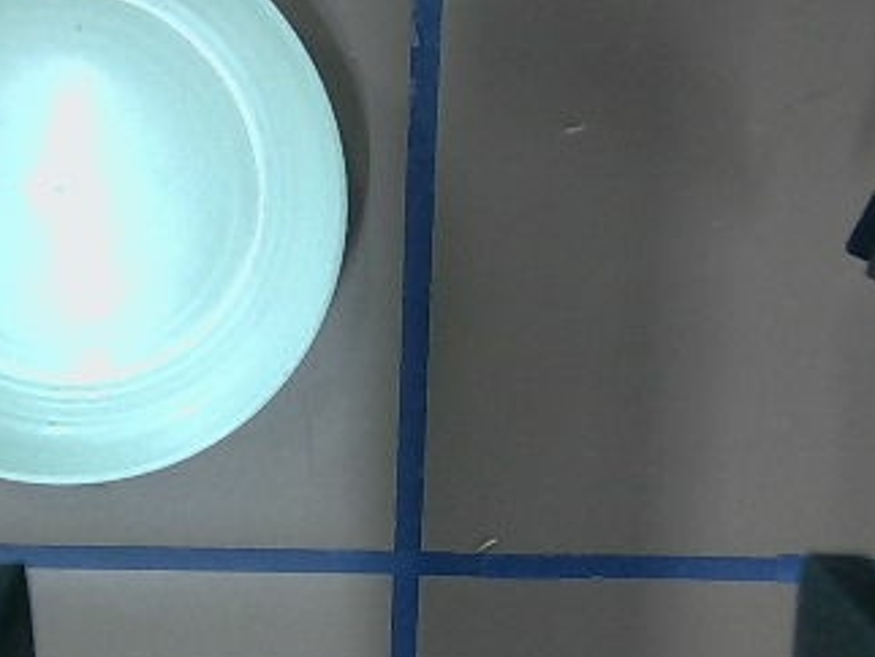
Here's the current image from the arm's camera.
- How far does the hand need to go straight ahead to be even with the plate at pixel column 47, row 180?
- 278 mm.
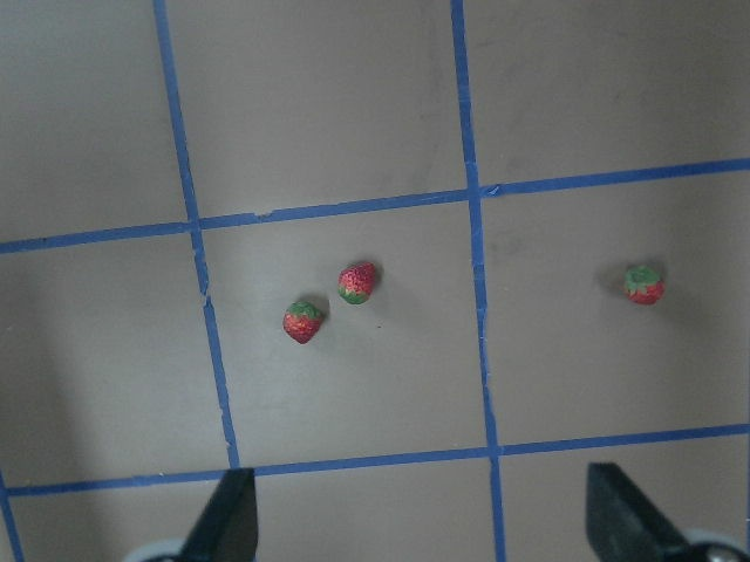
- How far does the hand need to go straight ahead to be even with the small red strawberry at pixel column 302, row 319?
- 299 mm.
